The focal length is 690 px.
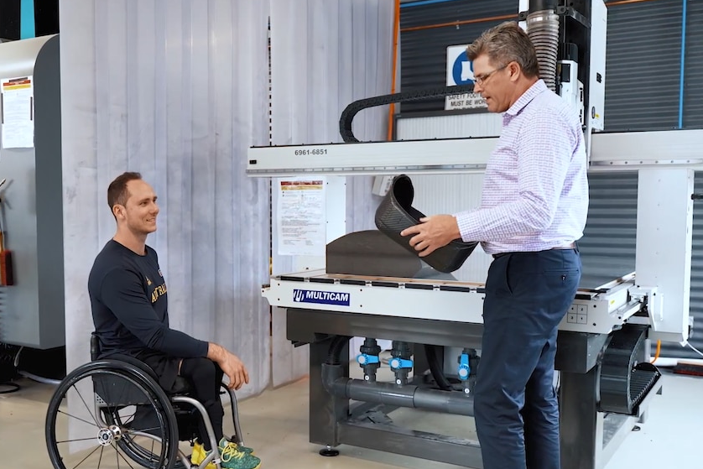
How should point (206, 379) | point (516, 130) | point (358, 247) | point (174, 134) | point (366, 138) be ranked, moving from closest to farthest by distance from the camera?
1. point (516, 130)
2. point (206, 379)
3. point (358, 247)
4. point (174, 134)
5. point (366, 138)

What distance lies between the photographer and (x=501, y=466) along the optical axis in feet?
6.37

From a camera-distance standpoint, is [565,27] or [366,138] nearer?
[565,27]

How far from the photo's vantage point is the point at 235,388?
2.54 metres

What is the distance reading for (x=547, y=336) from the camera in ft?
6.45

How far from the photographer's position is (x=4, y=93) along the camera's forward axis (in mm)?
3621

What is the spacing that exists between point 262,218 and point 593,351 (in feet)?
7.41

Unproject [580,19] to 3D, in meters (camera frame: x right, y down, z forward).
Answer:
(0.84, -0.78, 2.53)

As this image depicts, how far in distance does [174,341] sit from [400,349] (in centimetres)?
98

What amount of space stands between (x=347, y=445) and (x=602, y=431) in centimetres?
113

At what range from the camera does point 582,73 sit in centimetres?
258

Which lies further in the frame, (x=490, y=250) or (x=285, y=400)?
(x=285, y=400)

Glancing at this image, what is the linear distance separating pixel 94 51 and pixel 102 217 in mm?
745

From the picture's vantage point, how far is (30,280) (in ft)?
11.9

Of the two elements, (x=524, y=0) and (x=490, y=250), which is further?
(x=524, y=0)

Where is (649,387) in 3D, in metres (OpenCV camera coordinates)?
(1.23, 0.63, 2.84)

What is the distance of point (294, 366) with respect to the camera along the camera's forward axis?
4.49 m

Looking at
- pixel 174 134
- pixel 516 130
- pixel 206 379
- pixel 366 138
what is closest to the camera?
pixel 516 130

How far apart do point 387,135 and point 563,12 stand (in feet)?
10.4

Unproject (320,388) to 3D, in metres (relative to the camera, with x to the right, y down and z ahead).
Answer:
(-0.14, 0.69, 3.13)

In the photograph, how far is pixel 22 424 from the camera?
349 centimetres

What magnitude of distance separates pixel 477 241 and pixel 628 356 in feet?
3.31

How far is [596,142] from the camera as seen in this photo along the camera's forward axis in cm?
249
